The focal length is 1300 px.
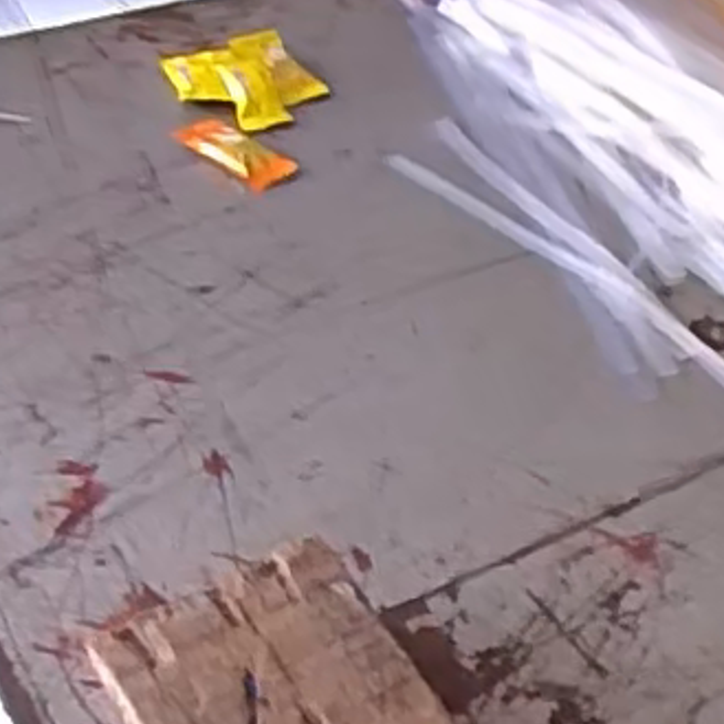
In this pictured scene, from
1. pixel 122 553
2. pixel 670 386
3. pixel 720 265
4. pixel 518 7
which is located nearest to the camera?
pixel 122 553

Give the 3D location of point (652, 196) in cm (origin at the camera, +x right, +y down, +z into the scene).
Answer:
(13.2, -7.5, 58.5)

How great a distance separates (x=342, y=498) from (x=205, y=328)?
0.332 ft

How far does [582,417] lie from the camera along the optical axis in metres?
0.49

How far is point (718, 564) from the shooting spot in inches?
17.26

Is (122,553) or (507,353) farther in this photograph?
(507,353)

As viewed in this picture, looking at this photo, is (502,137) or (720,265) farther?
(502,137)

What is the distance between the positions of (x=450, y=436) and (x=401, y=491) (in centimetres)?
3.3

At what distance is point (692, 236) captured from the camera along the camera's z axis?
56.5cm

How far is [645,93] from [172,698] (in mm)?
401

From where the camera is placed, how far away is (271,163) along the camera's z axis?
59.0 cm

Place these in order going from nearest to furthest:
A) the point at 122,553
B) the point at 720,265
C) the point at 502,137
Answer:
the point at 122,553, the point at 720,265, the point at 502,137

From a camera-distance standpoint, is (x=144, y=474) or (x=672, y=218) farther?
(x=672, y=218)

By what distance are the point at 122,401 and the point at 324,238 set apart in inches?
4.95

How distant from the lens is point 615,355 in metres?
0.51

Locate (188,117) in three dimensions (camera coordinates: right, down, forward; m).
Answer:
(-0.078, -0.111, 0.611)

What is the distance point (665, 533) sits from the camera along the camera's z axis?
0.45 metres

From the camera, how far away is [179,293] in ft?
1.73

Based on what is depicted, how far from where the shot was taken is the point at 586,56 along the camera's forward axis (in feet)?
2.15

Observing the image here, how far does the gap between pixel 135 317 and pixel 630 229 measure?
0.22 meters

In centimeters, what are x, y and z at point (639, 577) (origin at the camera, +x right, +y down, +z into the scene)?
(9.4, 7.3, 43.3)

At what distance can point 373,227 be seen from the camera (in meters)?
0.57

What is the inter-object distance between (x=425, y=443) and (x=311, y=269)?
0.11 meters
